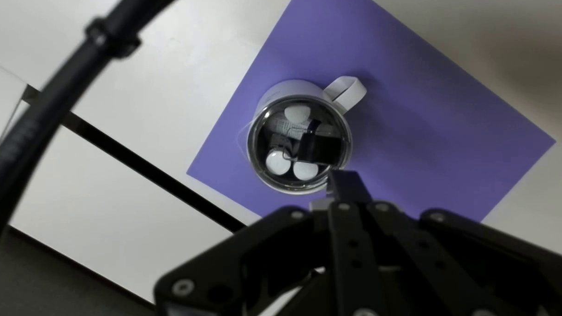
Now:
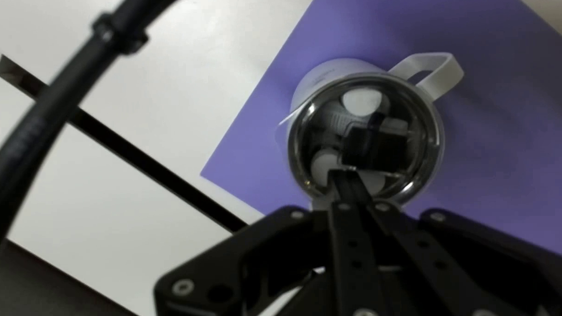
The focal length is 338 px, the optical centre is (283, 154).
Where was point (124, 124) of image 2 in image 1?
[124, 135]
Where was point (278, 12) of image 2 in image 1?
[242, 46]
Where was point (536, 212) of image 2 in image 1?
[447, 191]
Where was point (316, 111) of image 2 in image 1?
[266, 120]
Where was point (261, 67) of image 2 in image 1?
[231, 87]
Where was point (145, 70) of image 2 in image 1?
[140, 92]
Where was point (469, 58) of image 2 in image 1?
[384, 77]
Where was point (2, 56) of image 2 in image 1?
[27, 86]
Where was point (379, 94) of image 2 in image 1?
[308, 108]
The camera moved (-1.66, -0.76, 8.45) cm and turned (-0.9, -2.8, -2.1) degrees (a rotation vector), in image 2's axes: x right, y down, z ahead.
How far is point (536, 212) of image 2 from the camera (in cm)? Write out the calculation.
Same point in image 1: (447, 191)
Lens distortion: small
With the camera's turn undone = (447, 191) rotated by (0.9, 2.8, 2.1) degrees = (466, 193)
Parallax in x = 466 - 536 = -70 px
Pixels from centre = 466 - 283 = 183 px
Depth = (focal length · move right - pixels from centre · move ahead) / parallax = (338 · (-1.66) - 183 · 8.45) / (-70) = (-561.08 - 1546.35) / (-70) = -2107.43 / (-70) = 30.1 cm
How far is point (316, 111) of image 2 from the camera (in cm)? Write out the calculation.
Same point in image 1: (266, 120)
Lens distortion: small
With the camera's turn undone = (266, 120) rotated by (0.9, 2.8, 2.1) degrees = (284, 114)
Parallax in x = 284 - 316 = -32 px
Pixels from centre = 284 - 283 = 1 px
Depth = (focal length · move right - pixels from centre · move ahead) / parallax = (338 · (-1.66) - 1 · 8.45) / (-32) = (-561.08 - 8.45) / (-32) = -569.53 / (-32) = 17.8 cm
